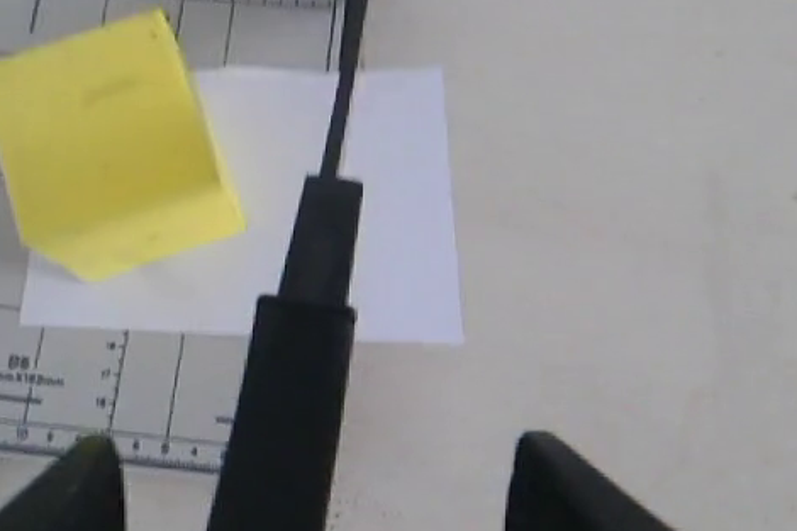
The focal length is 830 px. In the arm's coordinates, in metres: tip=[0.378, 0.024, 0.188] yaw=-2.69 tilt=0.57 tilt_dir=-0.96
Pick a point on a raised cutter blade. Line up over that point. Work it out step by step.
Raised cutter blade: pixel (290, 375)
Spot straight below the gripper: (359, 466)
Gap right in the picture ~ -0.006 m
Gap up in the picture ~ 0.018 m
Picture right, in the arm's axes = (cos(yaw), sin(yaw)) = (cos(-2.69), sin(-2.69)) = (-0.900, -0.436)
Picture up, in the arm's axes = (-sin(yaw), cos(yaw)) = (0.436, -0.900)
Move = gap right * picture right + gap up * picture up = -0.006 * (-0.900, -0.436) + 0.018 * (0.436, -0.900) = (0.013, -0.014) m
Target = tip + move = (0.378, 0.024) + (0.013, -0.014) = (0.391, 0.010) m
Distance to move = sqrt(0.013**2 + (-0.014)**2) = 0.019 m
Lined up before the move (within 0.02 m)? 0.019 < 0.02, so yes
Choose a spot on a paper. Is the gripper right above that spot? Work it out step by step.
Paper: pixel (399, 223)
Spot straight below the gripper: (359, 466)
Gap right in the picture ~ 0.015 m
Gap up in the picture ~ 0.096 m
Picture right, in the arm's axes = (cos(yaw), sin(yaw)) = (cos(-2.69), sin(-2.69)) = (-0.900, -0.436)
Picture up, in the arm's axes = (-sin(yaw), cos(yaw)) = (0.436, -0.900)
Move = gap right * picture right + gap up * picture up = 0.015 * (-0.900, -0.436) + 0.096 * (0.436, -0.900) = (0.028, -0.093) m
Target = tip + move = (0.378, 0.024) + (0.028, -0.093) = (0.406, -0.069) m
Distance to move = sqrt(0.028**2 + (-0.093)**2) = 0.097 m
Lined up (within 0.02 m)? 0.097 >= 0.02, so no
